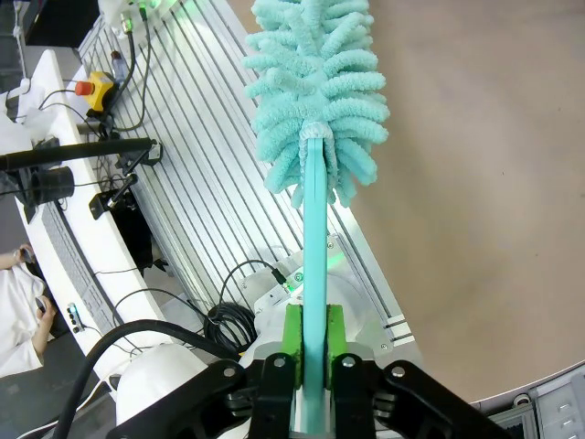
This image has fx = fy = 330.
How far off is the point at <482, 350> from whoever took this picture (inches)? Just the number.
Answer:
14.0
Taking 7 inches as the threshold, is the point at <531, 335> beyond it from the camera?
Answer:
yes
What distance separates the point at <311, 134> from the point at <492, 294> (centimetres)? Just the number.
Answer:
32.8
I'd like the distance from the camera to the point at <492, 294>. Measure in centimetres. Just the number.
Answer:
33.3
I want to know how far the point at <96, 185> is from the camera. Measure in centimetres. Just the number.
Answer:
79.8
